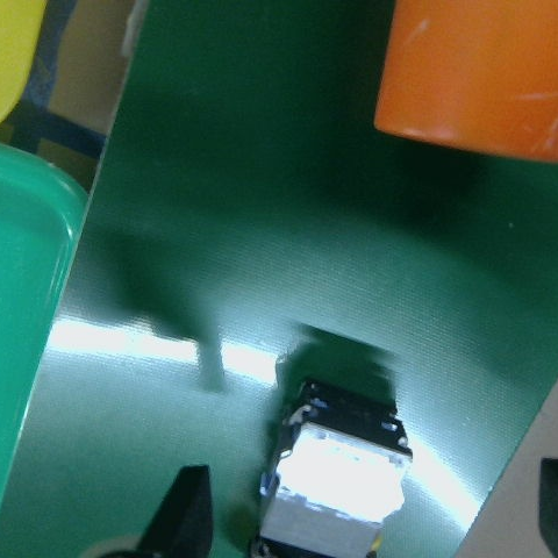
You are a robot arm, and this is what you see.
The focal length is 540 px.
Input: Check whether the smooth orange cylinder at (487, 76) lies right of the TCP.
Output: Yes.
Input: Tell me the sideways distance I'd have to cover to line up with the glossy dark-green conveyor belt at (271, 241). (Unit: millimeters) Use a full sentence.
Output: In the left-right direction, the glossy dark-green conveyor belt at (271, 241) is displaced from the claw by 29mm left.
